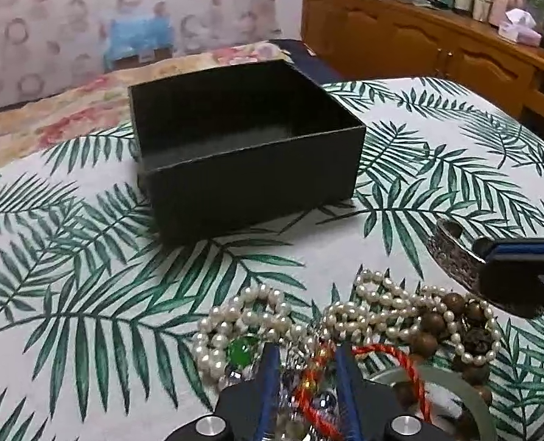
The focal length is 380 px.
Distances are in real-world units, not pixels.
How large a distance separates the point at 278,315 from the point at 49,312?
130 millimetres

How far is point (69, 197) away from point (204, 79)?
0.448 feet

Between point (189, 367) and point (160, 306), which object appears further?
point (160, 306)

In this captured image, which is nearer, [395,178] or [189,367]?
[189,367]

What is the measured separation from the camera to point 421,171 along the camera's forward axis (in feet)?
0.906

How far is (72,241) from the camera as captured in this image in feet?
0.723

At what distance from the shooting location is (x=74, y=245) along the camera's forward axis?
8.57 inches

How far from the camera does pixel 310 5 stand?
77.70 inches

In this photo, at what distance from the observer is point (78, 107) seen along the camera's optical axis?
3.554 feet

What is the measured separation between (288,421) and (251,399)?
0.179 feet

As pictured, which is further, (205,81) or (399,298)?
(205,81)

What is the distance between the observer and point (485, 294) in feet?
0.350

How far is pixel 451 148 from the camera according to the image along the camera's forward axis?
0.306 m

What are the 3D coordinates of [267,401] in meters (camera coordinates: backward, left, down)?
(-0.084, 0.002, 0.044)

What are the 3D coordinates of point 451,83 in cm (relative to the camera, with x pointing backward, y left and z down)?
(-43.3, -23.1, -18.8)

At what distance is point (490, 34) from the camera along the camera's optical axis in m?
1.086

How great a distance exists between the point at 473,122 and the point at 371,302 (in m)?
0.275

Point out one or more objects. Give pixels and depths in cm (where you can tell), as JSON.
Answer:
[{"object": "palm-leaf cloth", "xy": [65, 274], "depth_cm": 20.1}, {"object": "wooden dresser", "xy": [430, 41], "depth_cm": 131.2}, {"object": "cuff", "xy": [452, 243]}, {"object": "open black box", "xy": [247, 188], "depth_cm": 20.5}, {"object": "pale jade bangle", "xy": [483, 421]}]
